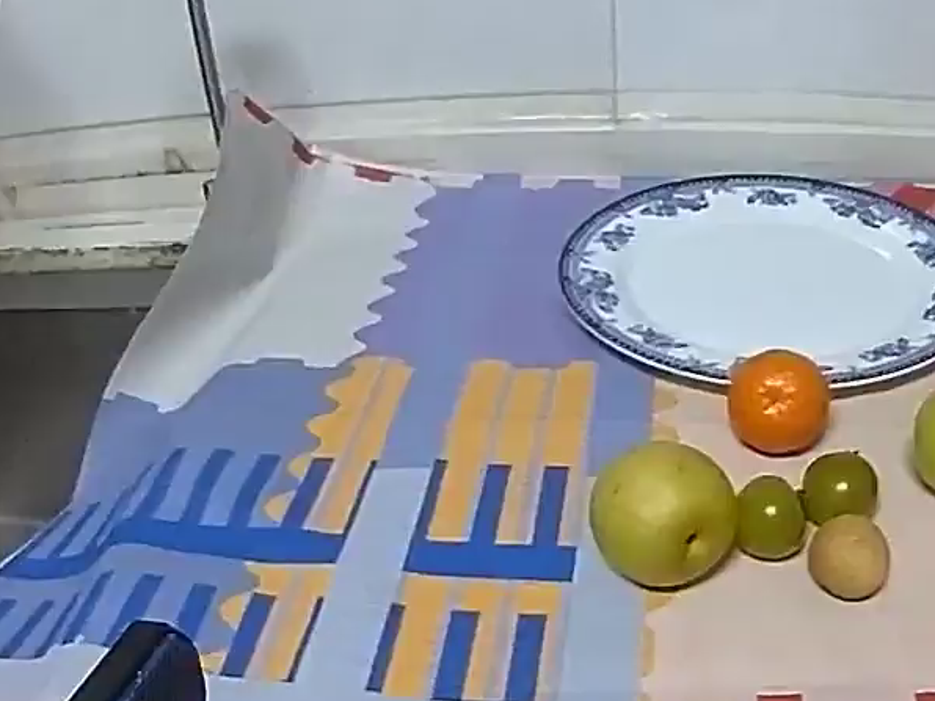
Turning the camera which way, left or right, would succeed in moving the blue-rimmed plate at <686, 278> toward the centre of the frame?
right
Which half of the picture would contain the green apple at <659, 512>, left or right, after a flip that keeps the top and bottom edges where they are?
left
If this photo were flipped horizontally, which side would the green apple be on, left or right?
left
